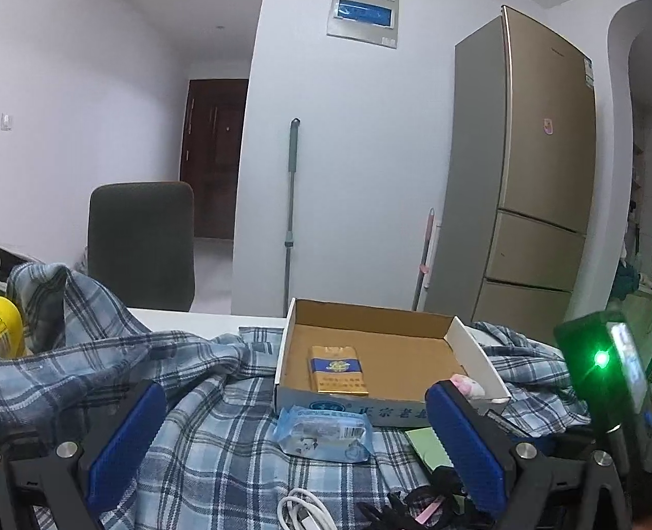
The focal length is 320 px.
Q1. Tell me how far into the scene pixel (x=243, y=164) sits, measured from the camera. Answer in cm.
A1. The depth is 133.7 cm.

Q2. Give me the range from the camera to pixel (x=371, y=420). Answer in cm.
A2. 27.1 cm, roughly.

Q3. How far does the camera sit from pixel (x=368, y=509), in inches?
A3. The depth is 7.1 in.

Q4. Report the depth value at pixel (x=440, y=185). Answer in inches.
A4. Its depth is about 56.7 in.

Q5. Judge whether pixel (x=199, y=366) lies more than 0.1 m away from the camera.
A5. Yes

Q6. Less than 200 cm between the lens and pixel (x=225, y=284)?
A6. No

